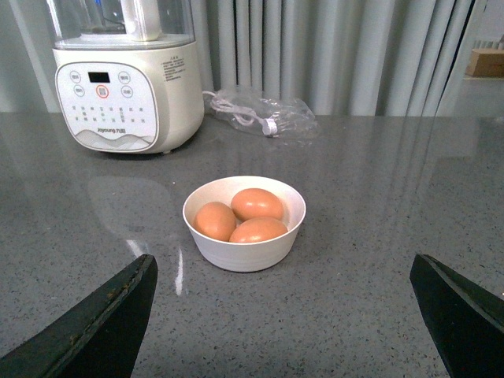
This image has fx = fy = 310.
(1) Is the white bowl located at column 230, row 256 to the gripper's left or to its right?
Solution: Left, as far as I can tell.
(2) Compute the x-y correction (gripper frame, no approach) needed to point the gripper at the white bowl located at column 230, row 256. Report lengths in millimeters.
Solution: The gripper should go 28 mm left and 115 mm down.
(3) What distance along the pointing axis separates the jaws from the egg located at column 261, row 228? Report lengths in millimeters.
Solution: The egg located at column 261, row 228: 150 mm.
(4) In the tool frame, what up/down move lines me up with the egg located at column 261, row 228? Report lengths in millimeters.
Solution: For the arm to point straight at the egg located at column 261, row 228, its up/down shift in the tool frame is 97 mm down.
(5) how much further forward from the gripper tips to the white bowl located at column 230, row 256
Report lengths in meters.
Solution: That'd be 0.133 m.
